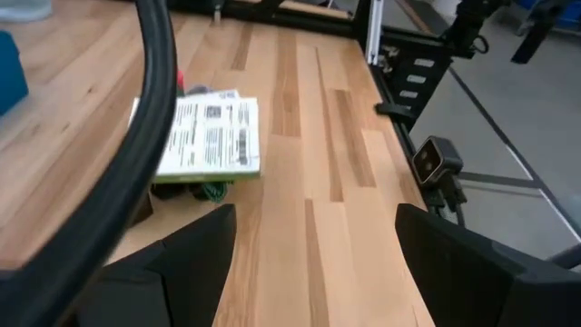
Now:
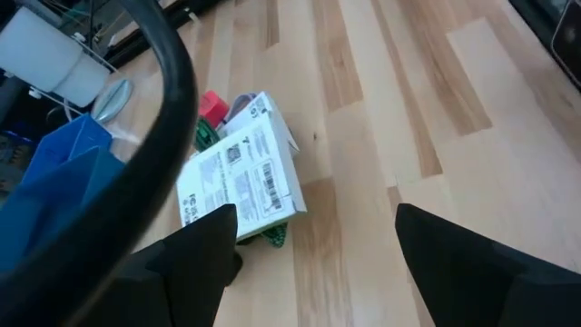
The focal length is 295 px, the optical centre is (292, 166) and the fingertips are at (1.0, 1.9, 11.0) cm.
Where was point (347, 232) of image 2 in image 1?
[266, 219]
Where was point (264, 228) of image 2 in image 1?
[217, 177]
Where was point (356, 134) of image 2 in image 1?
[290, 156]
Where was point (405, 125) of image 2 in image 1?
[326, 166]
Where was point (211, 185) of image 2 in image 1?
[178, 125]
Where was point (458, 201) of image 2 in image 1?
[350, 222]
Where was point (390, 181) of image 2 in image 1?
[308, 194]
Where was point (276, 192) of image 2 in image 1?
[246, 152]
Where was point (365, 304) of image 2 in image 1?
[268, 275]
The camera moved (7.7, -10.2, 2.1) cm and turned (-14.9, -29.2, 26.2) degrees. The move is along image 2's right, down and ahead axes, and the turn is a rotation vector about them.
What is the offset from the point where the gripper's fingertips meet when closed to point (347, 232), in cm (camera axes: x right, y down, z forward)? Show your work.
Same point in image 1: (266, 219)
Lens distortion: small
With the camera's turn undone = (266, 219) rotated by (14.9, 29.2, -26.2) degrees = (430, 114)
Parallax in y = 114 - 232 = -118 px
Pixels from centre = 114 - 166 = -52 px
Depth = (focal length × move down - pixels from centre × move ahead) / parallax = (295 × (-10.2) - (-52) × 2.1) / (-118) = (-3009 - (-109.2)) / (-118) = -2899.8 / (-118) = 24.6 cm
Right of the camera = (x - centre x) × depth / focal length = (347 - 292) × 24.6 / 295 = 4.6 cm
Down from the camera = (y - centre y) × depth / focal length = (232 - 166) × 24.6 / 295 = 5.5 cm
From the fingertips = (right, down, depth) - fingertips = (4.6, 5.5, 24.6) - (1.0, 1.9, 11.0) = (3.6, 3.6, 13.6) cm
Is that point where the fingertips would close? no
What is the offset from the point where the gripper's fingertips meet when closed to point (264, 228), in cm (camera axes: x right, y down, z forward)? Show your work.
Same point in image 1: (217, 177)
Lens distortion: small
With the camera's turn undone = (217, 177) rotated by (14.9, 29.2, -26.2) degrees = (361, 98)
Parallax in y = 98 - 228 = -130 px
Pixels from centre = 98 - 166 = -68 px
Depth = (focal length × move down - pixels from centre × move ahead) / parallax = (295 × (-10.2) - (-68) × 2.1) / (-130) = (-3009 - (-142.8)) / (-130) = -2866.2 / (-130) = 22.0 cm
Right of the camera = (x - centre x) × depth / focal length = (264 - 292) × 22.0 / 295 = -2.1 cm
Down from the camera = (y - centre y) × depth / focal length = (228 - 166) × 22.0 / 295 = 4.6 cm
From the fingertips = (right, down, depth) - fingertips = (-2.1, 4.6, 22.0) - (1.0, 1.9, 11.0) = (-3.1, 2.7, 11.0) cm
Is that point where the fingertips would close? no
